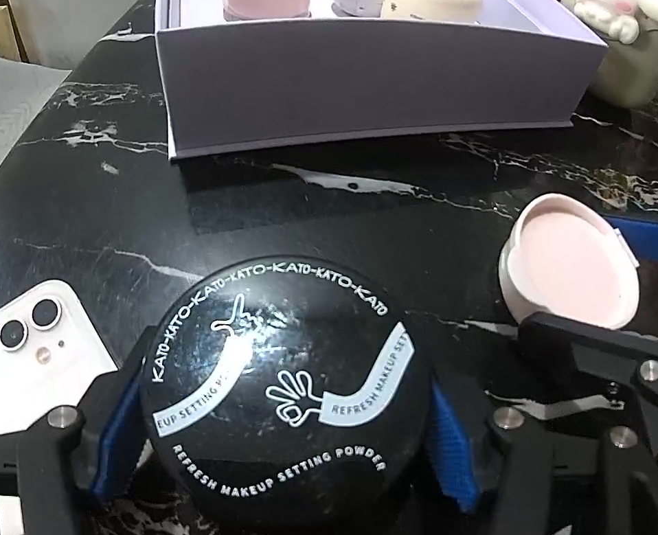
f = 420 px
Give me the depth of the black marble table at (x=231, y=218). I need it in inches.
Approx. 6.0 inches.
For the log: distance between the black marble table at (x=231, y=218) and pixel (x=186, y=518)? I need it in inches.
Approx. 4.1 inches.
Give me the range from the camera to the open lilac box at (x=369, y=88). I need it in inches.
Approx. 6.2 inches.
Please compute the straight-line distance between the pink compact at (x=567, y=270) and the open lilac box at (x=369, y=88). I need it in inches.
Approx. 4.1 inches.
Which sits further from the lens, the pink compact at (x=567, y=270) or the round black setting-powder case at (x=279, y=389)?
The pink compact.
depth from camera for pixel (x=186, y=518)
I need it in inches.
Approx. 3.9 inches.
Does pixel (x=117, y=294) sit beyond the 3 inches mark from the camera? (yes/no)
Yes.
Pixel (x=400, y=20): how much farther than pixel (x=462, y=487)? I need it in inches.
Approx. 2.4 inches.
